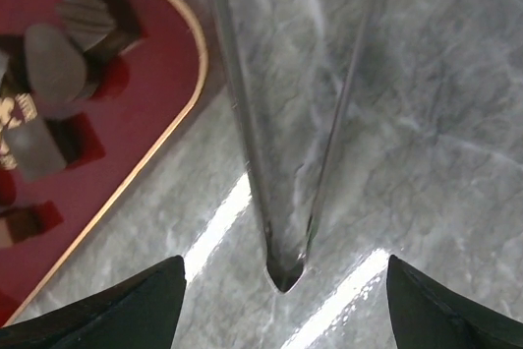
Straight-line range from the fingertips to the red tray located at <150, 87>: 4.5 inches.
